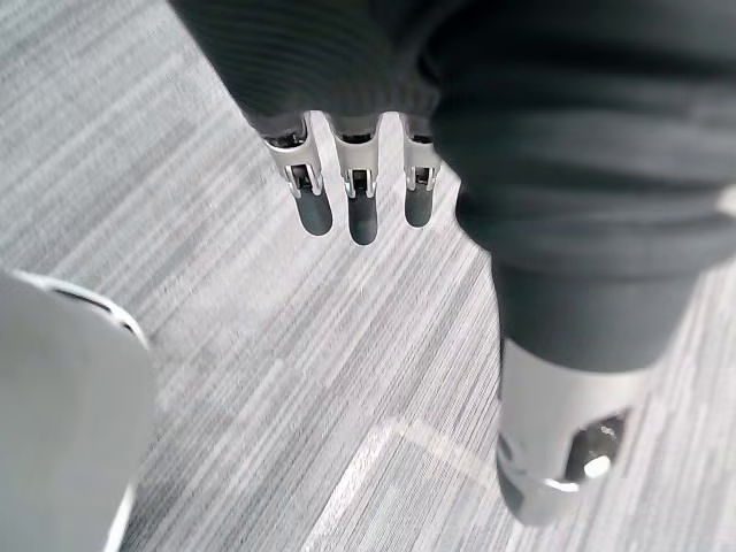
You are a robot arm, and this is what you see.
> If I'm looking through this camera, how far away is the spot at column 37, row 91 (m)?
~0.429 m
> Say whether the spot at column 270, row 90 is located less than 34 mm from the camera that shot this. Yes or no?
No
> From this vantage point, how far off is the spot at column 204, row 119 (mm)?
~514 mm
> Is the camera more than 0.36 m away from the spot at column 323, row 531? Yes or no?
Yes
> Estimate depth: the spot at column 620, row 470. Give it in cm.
~88.0 cm
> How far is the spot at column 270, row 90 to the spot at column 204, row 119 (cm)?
~54.9 cm
